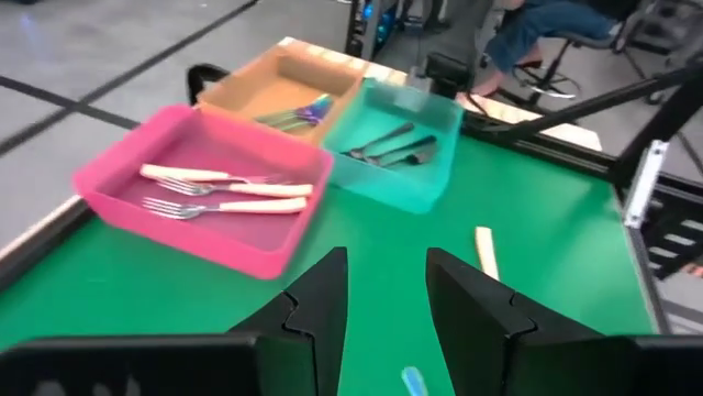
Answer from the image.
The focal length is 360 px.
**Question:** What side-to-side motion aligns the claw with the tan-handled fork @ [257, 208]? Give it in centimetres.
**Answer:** Maybe 14.1 centimetres left.

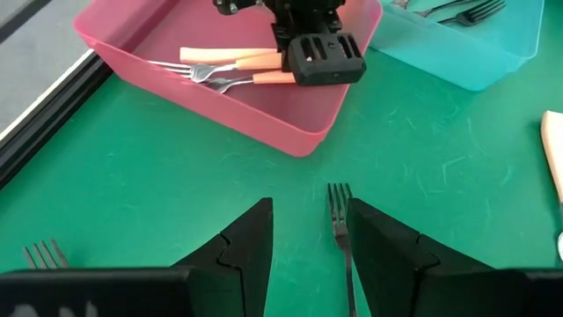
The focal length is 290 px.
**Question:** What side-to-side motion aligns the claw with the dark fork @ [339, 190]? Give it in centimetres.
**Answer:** Maybe 4.4 centimetres right.

